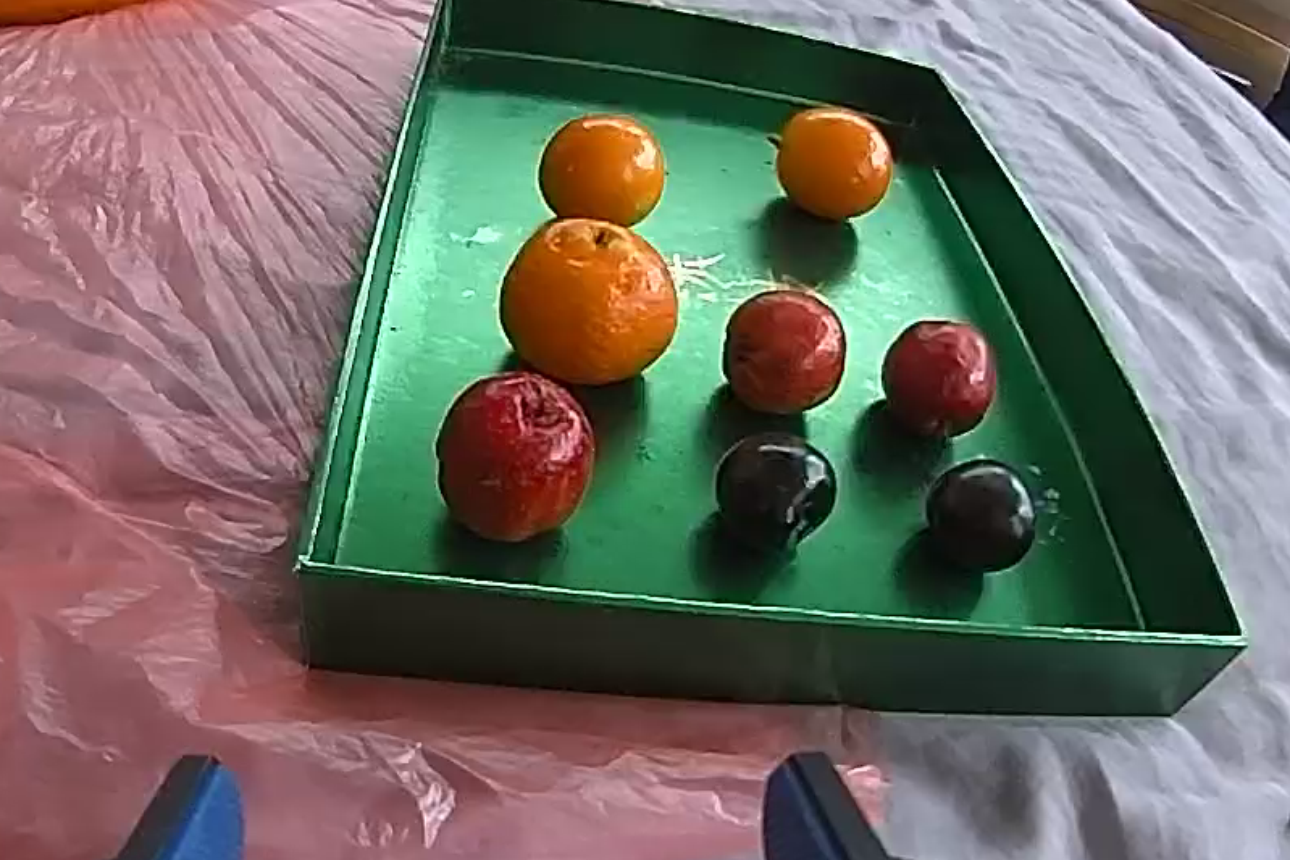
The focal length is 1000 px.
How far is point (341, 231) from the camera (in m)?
0.293
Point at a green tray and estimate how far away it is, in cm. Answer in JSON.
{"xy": [1092, 597], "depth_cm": 23.3}
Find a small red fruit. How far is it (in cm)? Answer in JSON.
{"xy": [517, 444], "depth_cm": 20.6}
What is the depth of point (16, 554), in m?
0.198
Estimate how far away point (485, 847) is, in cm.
15.4
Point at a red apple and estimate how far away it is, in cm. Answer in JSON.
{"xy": [938, 371], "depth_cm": 24.7}
